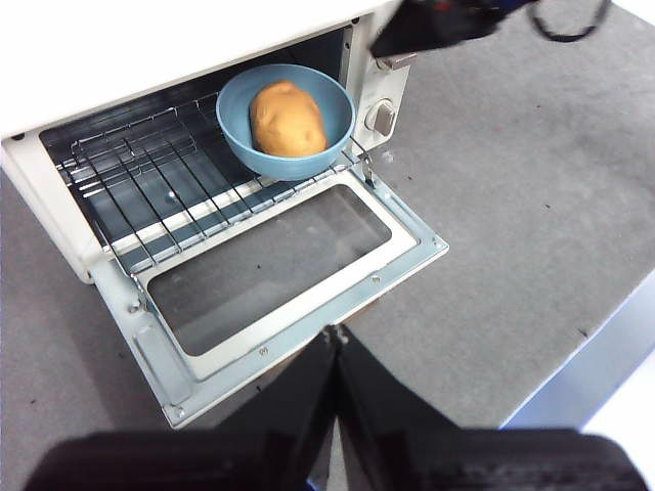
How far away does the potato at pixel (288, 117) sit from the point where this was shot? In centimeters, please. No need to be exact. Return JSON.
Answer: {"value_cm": 39}
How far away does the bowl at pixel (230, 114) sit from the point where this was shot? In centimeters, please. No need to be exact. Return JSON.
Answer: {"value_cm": 41}
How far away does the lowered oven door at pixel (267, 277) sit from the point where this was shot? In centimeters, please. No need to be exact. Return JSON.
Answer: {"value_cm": 47}
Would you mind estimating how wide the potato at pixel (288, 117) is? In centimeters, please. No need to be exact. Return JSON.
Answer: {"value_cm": 6}
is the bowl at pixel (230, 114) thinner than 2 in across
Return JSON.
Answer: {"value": false}
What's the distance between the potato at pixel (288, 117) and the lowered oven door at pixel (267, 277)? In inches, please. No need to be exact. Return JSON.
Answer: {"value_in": 6}
